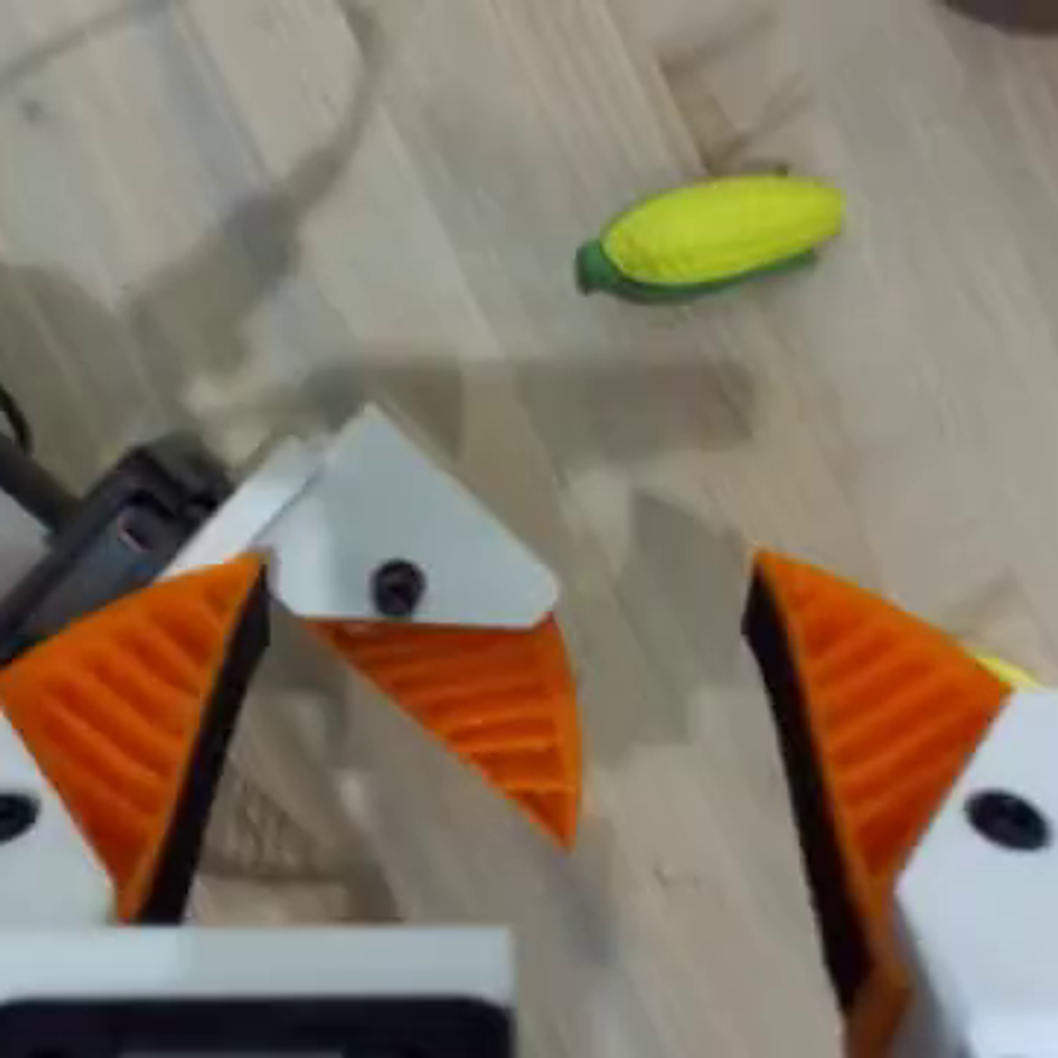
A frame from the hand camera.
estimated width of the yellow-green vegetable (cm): 3.5
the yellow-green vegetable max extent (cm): 9.1
